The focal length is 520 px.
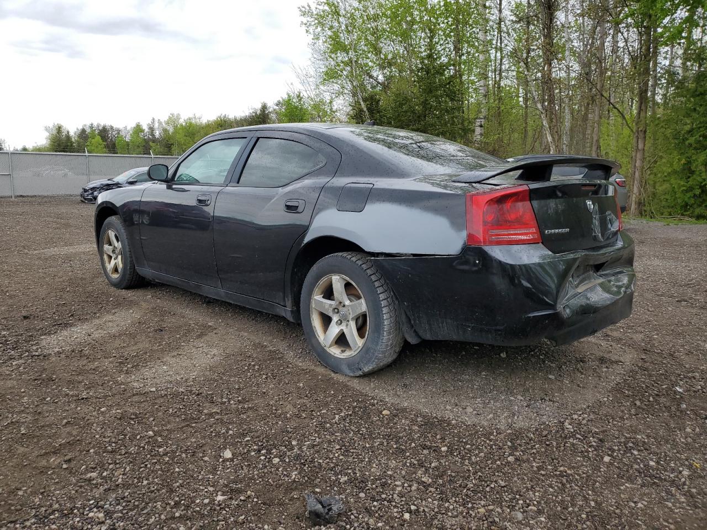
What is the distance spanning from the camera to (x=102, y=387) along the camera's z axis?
3.06 metres

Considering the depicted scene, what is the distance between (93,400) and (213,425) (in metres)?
0.78

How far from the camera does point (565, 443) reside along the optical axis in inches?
96.3

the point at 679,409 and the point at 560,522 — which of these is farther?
the point at 679,409

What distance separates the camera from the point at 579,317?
270cm

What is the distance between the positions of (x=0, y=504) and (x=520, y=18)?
16.3 meters

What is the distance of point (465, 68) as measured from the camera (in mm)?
22531

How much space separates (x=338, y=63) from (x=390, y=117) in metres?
11.5

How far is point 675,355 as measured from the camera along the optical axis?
3.55 meters

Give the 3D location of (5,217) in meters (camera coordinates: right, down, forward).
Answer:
(-9.49, -1.30, 14.09)

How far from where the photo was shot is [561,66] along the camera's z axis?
58.4ft

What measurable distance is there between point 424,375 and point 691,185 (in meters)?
15.3

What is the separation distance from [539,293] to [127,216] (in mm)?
3941

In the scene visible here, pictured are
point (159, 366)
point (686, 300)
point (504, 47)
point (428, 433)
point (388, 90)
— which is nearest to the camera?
point (428, 433)

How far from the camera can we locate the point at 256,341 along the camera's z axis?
386 centimetres

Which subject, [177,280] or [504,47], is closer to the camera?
[177,280]

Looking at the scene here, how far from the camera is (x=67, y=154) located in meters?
24.2

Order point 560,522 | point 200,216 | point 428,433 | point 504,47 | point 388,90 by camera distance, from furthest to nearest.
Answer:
point 388,90 > point 504,47 > point 200,216 > point 428,433 > point 560,522

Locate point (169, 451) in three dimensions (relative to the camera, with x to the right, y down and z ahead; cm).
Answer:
(-85, 86, 239)

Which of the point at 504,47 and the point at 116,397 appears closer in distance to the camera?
the point at 116,397

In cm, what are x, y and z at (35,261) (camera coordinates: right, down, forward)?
(-435, -4, 705)

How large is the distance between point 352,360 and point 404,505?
118cm

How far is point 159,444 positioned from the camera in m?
2.45
